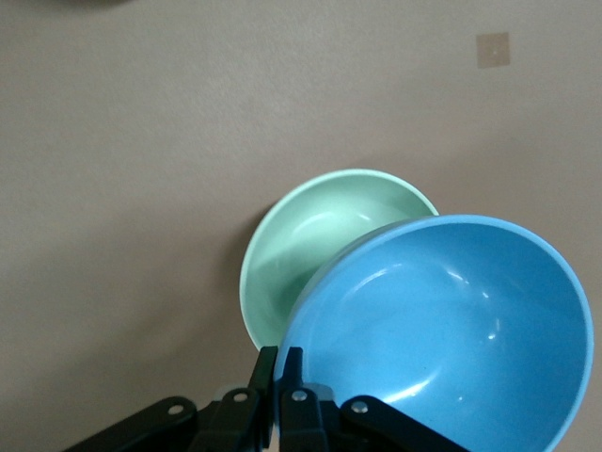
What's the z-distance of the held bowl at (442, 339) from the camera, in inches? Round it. 7 in.
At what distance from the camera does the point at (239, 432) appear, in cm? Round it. 9 cm.
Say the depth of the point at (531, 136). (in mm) 295 mm.
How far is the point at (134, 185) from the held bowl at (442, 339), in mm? 196 mm.
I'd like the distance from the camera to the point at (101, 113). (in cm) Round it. 21 cm.
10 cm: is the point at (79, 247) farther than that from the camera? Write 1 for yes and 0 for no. 1
